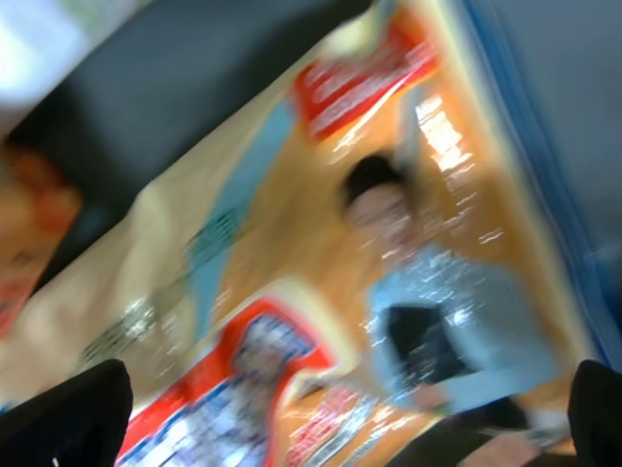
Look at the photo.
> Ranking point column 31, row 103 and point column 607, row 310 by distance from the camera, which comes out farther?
Point column 607, row 310, I'd say.
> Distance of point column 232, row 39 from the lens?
The camera is 0.109 m from point column 232, row 39.
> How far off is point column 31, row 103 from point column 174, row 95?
0.032 m or so.
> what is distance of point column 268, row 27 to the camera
Somewhere near 0.108 m.
